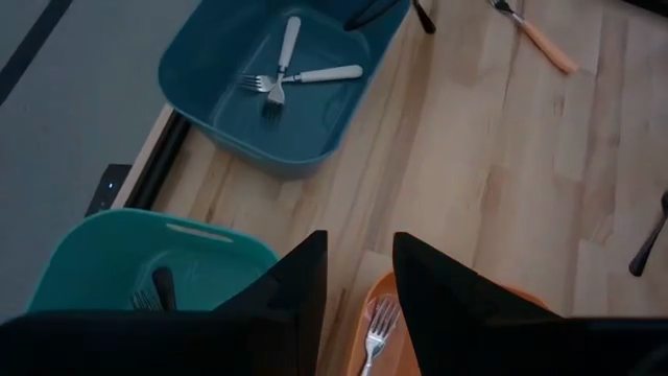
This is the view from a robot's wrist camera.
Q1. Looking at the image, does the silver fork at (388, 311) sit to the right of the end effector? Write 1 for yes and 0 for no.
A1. 1

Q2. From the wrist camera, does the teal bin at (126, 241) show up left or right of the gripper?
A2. left

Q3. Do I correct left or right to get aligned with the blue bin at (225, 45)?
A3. left

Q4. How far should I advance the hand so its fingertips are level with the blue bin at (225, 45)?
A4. 36.5 cm

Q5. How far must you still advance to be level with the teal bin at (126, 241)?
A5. 18.2 cm

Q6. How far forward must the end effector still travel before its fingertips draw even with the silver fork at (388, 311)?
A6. 22.0 cm

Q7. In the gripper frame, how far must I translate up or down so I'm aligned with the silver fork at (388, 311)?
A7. 20.6 cm down

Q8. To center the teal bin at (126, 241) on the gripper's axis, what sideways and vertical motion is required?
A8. 20.7 cm left; 9.6 cm down

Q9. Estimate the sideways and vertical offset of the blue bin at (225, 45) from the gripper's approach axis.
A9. 15.1 cm left; 8.4 cm up

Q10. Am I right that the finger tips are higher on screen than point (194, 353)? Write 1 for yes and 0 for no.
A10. 1

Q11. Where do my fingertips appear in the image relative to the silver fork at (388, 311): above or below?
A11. above

